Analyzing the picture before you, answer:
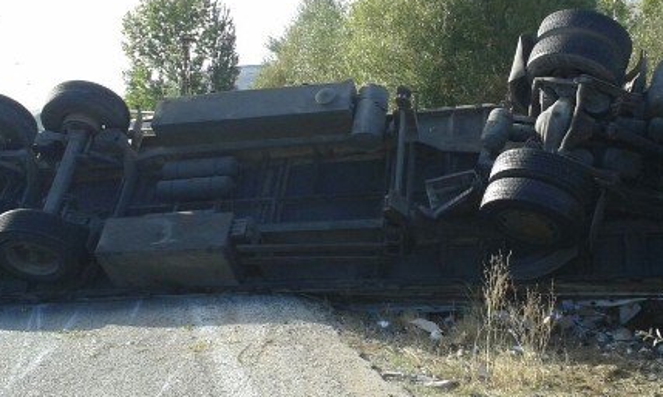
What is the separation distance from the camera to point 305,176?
9893 millimetres

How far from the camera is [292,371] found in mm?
6329

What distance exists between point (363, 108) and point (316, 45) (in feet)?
70.5

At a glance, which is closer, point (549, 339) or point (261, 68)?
point (549, 339)

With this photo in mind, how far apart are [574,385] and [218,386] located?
224cm

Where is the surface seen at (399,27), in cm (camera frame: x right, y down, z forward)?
(145, -366, 2086)

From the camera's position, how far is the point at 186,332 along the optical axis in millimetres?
7803

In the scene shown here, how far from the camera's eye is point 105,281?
9889 mm

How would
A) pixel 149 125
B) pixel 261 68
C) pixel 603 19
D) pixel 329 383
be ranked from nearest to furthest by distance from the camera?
pixel 329 383, pixel 603 19, pixel 149 125, pixel 261 68

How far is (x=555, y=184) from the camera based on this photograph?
302 inches

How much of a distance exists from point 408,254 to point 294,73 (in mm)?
22444

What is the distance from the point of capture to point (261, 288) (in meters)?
9.19

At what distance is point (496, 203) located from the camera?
7.75m

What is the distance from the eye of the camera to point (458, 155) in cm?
930

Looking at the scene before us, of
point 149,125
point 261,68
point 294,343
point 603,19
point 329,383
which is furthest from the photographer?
point 261,68

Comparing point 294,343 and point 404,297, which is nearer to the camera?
point 294,343

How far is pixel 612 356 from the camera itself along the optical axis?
24.7 feet

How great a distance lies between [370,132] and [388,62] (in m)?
12.0

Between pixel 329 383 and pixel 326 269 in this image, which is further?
pixel 326 269

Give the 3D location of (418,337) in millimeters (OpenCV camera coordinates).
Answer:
(711, 1142, 8046)

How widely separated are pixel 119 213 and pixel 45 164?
4.35 feet

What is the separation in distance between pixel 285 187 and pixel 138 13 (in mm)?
22702

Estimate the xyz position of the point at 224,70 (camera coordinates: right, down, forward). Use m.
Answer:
(-3.47, -4.19, 32.22)
